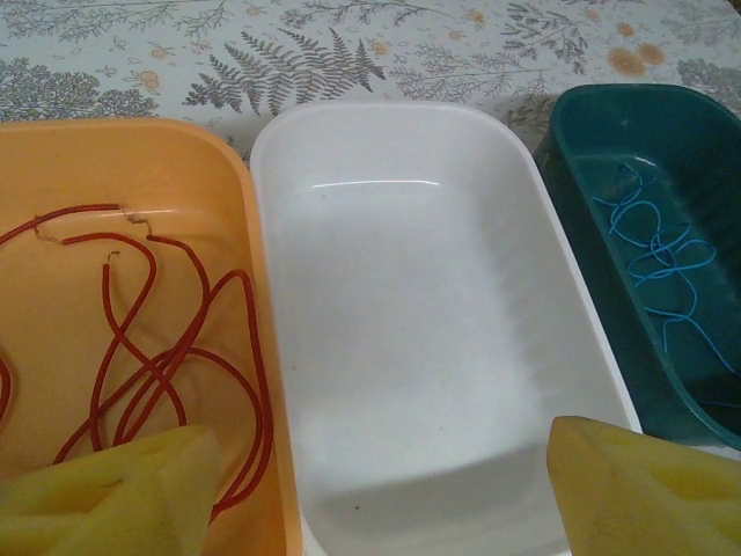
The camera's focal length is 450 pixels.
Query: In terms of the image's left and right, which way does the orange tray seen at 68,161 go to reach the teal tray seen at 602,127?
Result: right
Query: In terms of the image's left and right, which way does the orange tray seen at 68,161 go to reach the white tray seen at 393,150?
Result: right
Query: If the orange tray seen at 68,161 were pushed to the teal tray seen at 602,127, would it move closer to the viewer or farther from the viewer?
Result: farther
